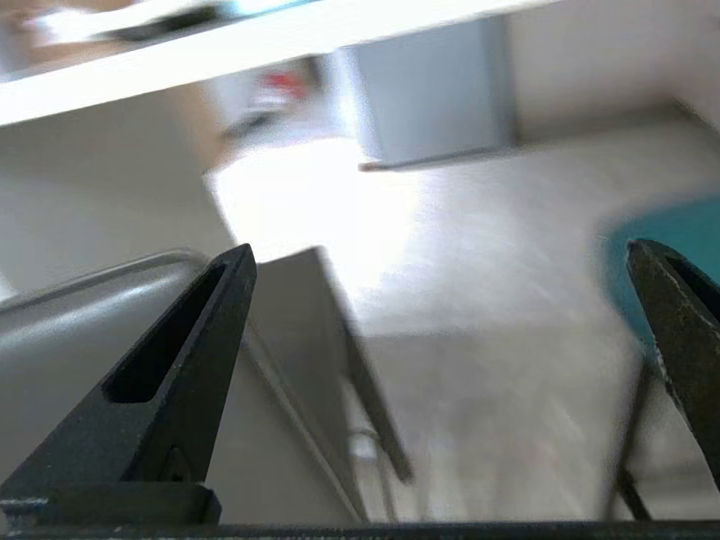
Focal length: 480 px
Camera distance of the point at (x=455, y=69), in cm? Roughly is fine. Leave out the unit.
194
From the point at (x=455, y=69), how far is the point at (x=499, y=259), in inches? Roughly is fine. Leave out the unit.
37
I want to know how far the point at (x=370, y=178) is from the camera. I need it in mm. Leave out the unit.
2272
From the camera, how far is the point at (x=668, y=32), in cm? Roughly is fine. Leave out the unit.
172
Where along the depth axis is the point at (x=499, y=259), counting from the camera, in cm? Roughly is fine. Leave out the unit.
145
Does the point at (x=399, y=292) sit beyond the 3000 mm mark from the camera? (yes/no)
no
